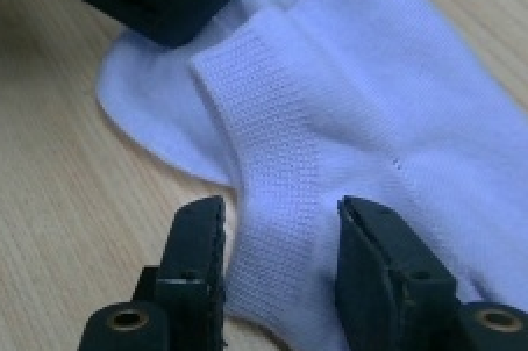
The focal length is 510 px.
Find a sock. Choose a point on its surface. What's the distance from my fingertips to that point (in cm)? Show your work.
Where the fingertips would meet: at (278, 236), depth ≈ 11.2 cm
Sock: at (331, 98), depth ≈ 9.5 cm
Ahead = object depth − fingertip depth = 9.5 − 11.2 = -1.7 cm
Right of the fingertips ≈ 0.9 cm
Down from the fingertips ≈ -2.7 cm
Straight-line distance = √(ahead² + right² + down²) = √((-1.7)² + 0.9² + (-2.7)²) = 3.3 cm
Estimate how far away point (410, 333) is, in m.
0.068
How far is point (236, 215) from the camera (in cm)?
10.7
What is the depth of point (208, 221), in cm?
8.7
